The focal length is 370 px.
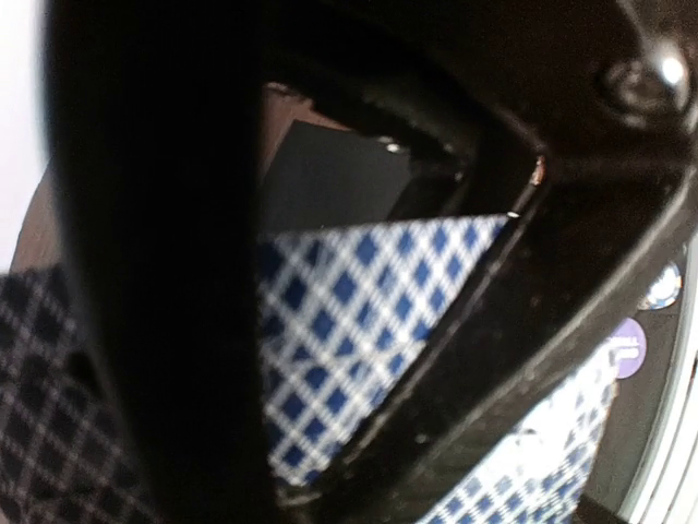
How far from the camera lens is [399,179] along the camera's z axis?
0.862 feet

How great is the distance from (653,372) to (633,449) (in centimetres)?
6.2

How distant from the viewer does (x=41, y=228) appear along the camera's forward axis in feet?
1.048

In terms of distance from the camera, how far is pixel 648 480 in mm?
204

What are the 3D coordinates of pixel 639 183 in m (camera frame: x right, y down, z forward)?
(0.028, -0.009, 0.029)

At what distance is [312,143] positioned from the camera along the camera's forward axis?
0.280 meters

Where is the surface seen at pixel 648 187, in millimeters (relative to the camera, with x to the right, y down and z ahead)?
(29, -8, 28)

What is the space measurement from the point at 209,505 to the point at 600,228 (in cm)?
4.9

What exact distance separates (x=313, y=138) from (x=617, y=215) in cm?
27.7

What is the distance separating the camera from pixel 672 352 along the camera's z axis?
0.711 ft

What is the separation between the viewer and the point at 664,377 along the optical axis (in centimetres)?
21.4

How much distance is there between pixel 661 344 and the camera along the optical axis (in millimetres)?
219

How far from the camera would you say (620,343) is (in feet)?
0.739

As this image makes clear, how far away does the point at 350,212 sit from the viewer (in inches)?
10.48

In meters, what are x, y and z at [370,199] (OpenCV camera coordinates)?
(0.008, -0.054, 0.266)
